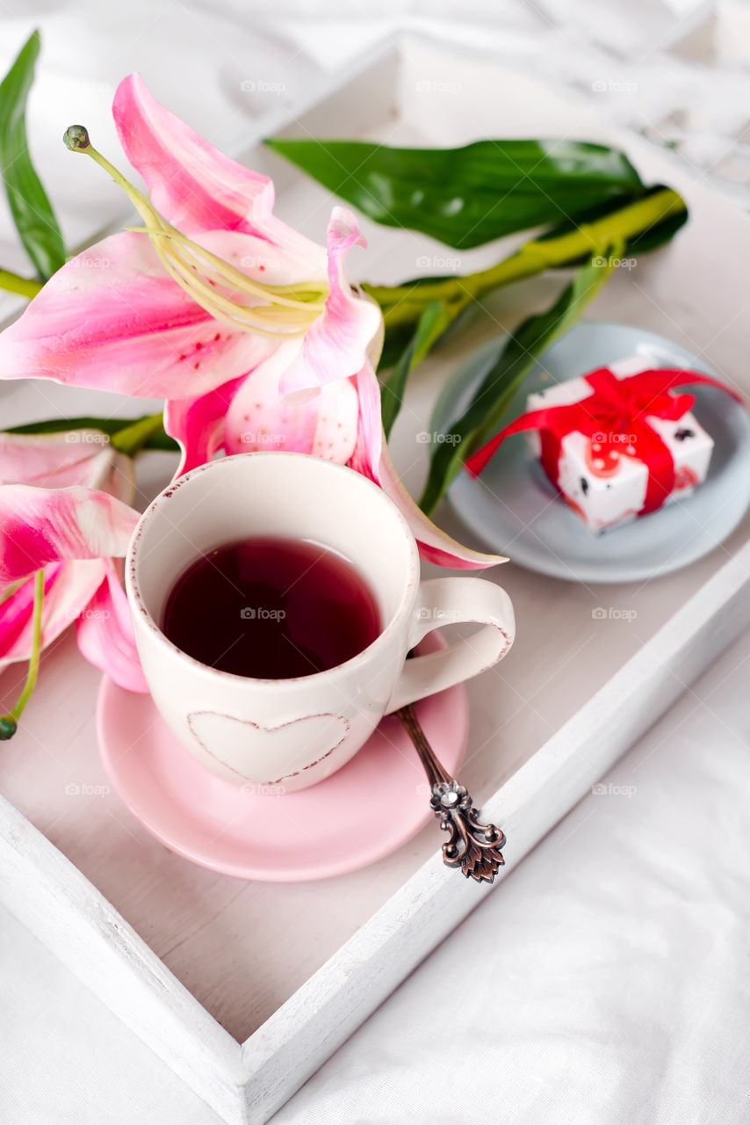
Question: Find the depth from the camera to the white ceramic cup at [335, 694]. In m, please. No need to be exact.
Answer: 0.49 m

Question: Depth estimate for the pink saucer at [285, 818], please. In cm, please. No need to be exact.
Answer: 55 cm

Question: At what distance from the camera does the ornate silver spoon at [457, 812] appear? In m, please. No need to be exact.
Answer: 0.53 m

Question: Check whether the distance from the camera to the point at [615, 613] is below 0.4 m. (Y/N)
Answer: N

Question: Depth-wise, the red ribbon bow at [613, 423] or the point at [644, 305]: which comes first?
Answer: the red ribbon bow at [613, 423]

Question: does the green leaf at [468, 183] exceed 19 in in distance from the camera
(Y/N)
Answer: Y

